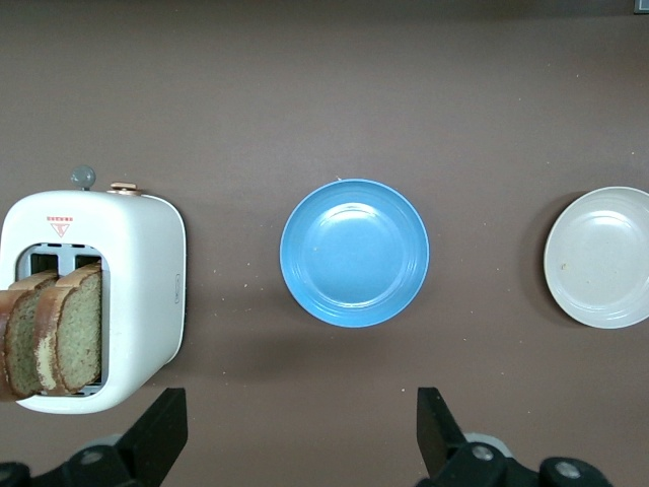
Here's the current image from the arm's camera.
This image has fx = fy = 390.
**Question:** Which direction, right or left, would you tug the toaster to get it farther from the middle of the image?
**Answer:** left

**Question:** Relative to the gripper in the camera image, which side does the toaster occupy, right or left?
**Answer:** left

